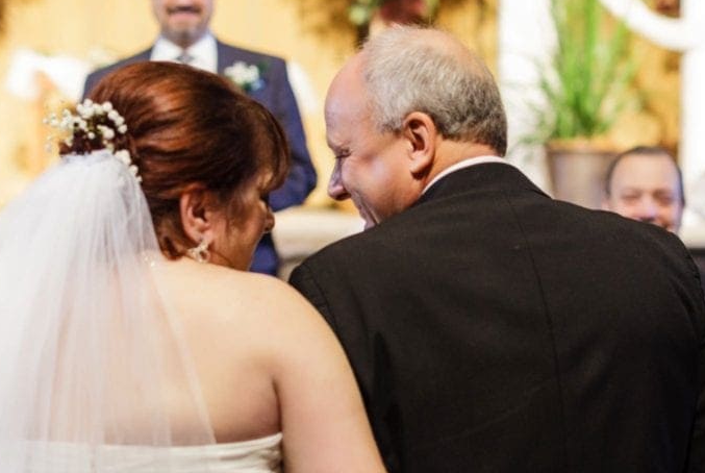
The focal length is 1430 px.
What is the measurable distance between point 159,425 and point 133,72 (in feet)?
1.34

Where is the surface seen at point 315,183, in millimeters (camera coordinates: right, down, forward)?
(-104, -145, 3956)

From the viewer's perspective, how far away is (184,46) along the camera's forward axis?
3.92m

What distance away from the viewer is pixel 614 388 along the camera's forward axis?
66.8 inches

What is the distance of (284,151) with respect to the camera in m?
1.75

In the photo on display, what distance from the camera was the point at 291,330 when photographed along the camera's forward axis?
5.12ft

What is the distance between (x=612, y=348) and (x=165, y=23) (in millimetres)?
2458

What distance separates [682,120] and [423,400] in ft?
15.8

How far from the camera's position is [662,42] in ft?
20.0

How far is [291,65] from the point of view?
610 centimetres

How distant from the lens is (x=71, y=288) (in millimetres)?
1660

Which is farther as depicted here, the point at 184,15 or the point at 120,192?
the point at 184,15

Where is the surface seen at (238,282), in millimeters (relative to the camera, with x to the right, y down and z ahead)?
(-127, 52, 1592)

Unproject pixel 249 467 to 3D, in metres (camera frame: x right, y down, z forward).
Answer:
(-0.12, 0.26, 1.59)

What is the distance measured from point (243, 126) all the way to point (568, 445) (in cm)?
53

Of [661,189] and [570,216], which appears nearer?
[570,216]

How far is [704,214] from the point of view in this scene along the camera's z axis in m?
5.99

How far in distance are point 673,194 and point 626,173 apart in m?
0.12

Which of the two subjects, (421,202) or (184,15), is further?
(184,15)

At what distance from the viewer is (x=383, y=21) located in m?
6.58

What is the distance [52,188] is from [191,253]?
0.20 meters
